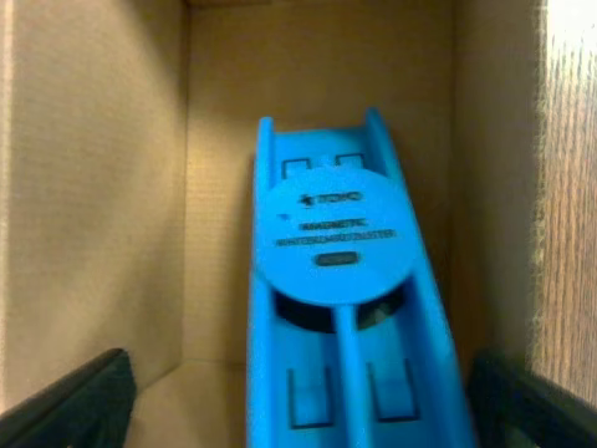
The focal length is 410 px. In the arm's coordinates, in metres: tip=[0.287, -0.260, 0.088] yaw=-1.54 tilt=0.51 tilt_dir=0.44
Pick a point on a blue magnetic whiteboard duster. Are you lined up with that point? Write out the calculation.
Blue magnetic whiteboard duster: pixel (353, 378)
Going straight down, the gripper lands at: (311, 356)
Gap right in the picture ~ 0.012 m
Gap up in the picture ~ -0.001 m
Picture right, in the arm's axes = (cos(yaw), sin(yaw)) = (cos(-1.54), sin(-1.54)) = (0.031, -1.000)
Picture up, in the arm's axes = (-sin(yaw), cos(yaw)) = (1.000, 0.031)
Move = gap right * picture right + gap up * picture up = 0.012 * (0.031, -1.000) + (-0.001) * (1.000, 0.031) = (-0.001, -0.012) m
Goal = tip + move = (0.287, -0.260) + (-0.001, -0.012) = (0.286, -0.272) m
Distance to move = sqrt((-0.001)**2 + (-0.012)**2) = 0.012 m
Lined up (within 0.02 m)? 0.012 < 0.02, so yes
